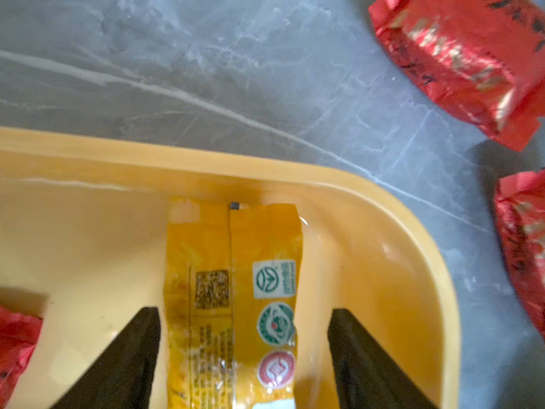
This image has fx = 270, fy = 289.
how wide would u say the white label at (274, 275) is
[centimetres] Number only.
1.6
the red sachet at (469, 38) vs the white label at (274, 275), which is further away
red sachet
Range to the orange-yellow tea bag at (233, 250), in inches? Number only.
4.0
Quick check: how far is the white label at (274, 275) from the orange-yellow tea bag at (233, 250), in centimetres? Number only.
1.7
